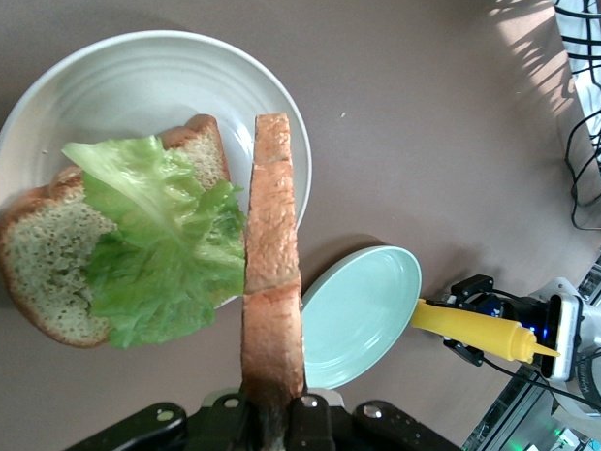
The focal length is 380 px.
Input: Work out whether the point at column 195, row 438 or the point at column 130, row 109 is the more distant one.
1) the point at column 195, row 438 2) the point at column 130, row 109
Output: 2)
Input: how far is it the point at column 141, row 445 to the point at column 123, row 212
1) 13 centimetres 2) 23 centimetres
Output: 1)
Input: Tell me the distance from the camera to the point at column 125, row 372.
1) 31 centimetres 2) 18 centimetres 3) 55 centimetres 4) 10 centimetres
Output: 1)
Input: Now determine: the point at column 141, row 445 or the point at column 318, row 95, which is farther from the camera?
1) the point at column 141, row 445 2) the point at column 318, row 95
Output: 2)
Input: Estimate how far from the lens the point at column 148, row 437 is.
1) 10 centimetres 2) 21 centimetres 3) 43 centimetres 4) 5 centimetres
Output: 1)
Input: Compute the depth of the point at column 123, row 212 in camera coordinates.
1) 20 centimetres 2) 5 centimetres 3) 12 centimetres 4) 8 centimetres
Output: 1)
